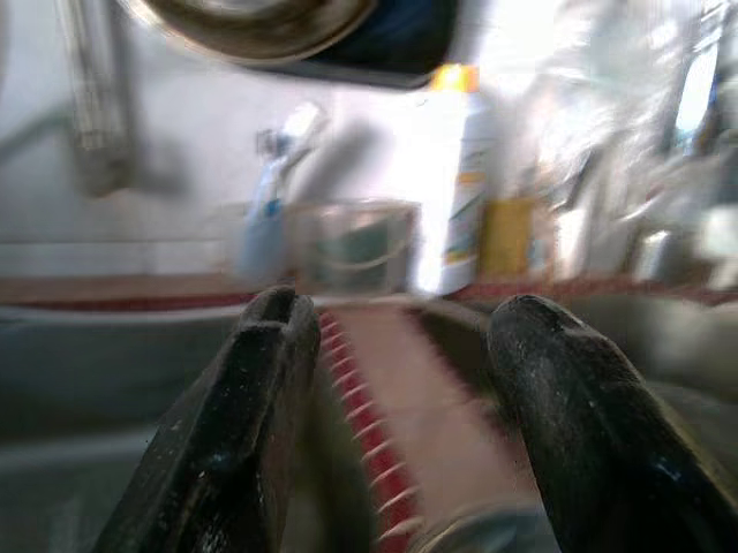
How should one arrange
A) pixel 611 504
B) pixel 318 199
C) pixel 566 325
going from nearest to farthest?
pixel 611 504 < pixel 566 325 < pixel 318 199

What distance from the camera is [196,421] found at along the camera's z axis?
0.061 meters

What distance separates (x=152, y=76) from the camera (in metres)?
0.426

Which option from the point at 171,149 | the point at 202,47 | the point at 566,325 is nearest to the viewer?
the point at 566,325

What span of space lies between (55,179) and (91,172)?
8.7 cm

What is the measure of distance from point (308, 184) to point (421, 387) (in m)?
0.268

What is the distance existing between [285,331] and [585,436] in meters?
0.048

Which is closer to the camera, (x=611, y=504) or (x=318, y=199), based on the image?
(x=611, y=504)

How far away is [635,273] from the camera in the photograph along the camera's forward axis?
599mm

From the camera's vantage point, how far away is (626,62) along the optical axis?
441 mm

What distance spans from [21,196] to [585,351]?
0.515m

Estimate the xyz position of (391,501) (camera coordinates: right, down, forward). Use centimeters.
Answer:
(1.0, 12.0, 24.3)

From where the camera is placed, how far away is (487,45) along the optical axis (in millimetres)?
506

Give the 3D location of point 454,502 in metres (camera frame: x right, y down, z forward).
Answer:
(0.042, 0.118, 0.238)

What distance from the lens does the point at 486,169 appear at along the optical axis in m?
0.468

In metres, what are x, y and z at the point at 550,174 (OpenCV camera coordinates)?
(0.192, -0.108, 0.500)

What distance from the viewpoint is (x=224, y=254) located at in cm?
45.9

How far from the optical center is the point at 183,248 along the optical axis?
1.609 ft

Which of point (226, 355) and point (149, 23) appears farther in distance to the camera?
point (149, 23)

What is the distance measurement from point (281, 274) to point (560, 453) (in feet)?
1.354

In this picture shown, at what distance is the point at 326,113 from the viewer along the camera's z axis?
483 millimetres

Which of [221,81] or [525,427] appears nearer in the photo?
[525,427]

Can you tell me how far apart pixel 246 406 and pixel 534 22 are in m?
0.572
